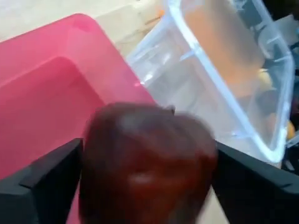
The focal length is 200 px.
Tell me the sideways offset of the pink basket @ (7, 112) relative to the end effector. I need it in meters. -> 0.13 m left, approximately.
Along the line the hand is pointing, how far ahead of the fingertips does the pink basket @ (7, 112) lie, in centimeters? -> Roughly 10 cm.
